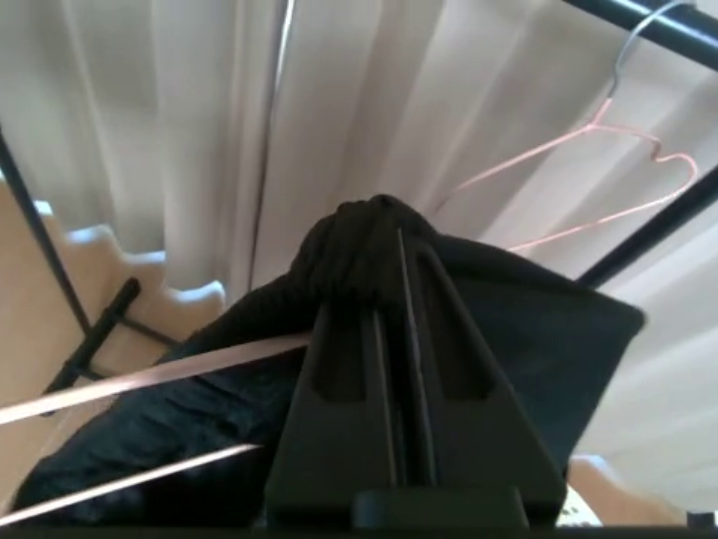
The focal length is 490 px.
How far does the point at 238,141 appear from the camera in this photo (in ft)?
2.77

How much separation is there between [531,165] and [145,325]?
105.1 centimetres

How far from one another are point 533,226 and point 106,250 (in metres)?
1.15

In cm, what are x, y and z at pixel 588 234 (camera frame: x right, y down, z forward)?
(35.5, -5.4, 75.4)

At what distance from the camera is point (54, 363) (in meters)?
1.19

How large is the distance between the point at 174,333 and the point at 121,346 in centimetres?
13.3

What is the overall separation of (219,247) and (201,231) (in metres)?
0.06

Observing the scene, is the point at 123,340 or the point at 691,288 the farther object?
the point at 123,340

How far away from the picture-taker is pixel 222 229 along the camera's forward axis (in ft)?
3.54

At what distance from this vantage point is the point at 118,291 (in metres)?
1.30

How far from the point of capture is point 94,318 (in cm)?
125.1

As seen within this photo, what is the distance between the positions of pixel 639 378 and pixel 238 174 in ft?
2.96

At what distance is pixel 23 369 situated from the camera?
116.2cm

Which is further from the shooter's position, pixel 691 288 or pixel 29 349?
pixel 29 349

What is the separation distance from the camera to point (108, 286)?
129.7 centimetres

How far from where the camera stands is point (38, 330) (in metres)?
1.22

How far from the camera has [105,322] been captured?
1232mm

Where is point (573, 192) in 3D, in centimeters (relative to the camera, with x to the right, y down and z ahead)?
(30.9, -11.1, 70.0)

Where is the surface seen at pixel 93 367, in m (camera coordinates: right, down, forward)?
(-0.675, 0.249, 1.194)

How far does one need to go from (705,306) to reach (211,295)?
111.4 centimetres
